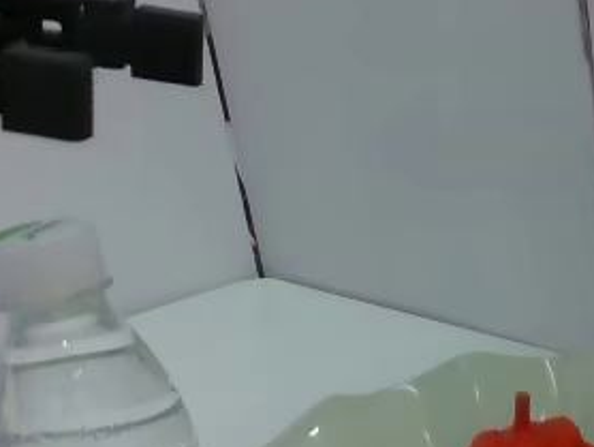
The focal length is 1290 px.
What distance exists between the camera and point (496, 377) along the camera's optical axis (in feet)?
1.811

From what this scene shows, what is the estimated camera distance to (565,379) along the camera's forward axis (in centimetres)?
54.3

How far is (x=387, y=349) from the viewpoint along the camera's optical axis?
2.538ft

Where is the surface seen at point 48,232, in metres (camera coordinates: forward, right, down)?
(0.372, -0.068, 0.003)

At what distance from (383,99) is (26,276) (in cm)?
44.8

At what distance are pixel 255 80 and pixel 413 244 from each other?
188mm

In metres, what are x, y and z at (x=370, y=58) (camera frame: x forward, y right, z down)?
(0.787, 0.044, -0.099)

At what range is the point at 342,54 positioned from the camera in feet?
2.662

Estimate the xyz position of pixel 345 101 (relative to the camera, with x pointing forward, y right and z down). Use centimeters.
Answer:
(82.5, 3.0, -7.7)

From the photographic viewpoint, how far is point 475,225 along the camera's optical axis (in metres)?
0.740

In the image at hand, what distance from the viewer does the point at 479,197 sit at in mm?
730

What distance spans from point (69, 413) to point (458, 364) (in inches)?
8.97

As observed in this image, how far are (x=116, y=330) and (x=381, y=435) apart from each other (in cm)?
18.5

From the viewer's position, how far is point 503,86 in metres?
0.683

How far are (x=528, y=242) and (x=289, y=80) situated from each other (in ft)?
0.800

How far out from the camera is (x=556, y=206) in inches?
26.46

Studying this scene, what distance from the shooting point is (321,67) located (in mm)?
838

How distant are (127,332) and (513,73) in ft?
1.138
